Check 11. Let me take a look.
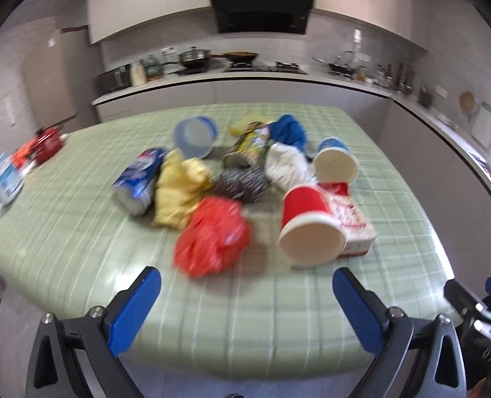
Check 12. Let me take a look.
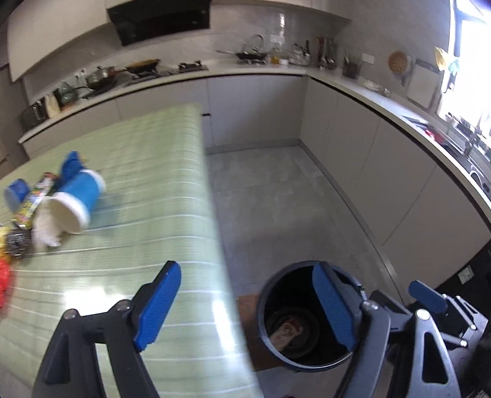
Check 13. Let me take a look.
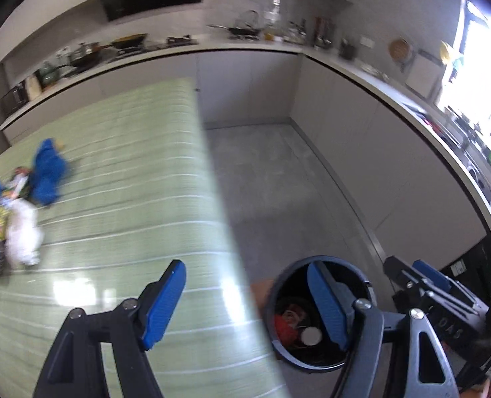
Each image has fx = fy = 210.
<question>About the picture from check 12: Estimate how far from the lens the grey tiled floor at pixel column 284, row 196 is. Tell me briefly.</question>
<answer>Close to 144.6 centimetres.</answer>
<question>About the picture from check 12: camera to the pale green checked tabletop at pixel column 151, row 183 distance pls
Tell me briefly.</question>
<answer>Roughly 28.7 centimetres from the viewpoint.</answer>
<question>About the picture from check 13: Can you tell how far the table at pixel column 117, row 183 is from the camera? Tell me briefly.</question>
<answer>Depth: 23.7 centimetres.</answer>
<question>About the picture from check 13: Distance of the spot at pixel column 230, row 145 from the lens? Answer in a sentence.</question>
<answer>The camera is 160.7 centimetres from the spot at pixel column 230, row 145.</answer>
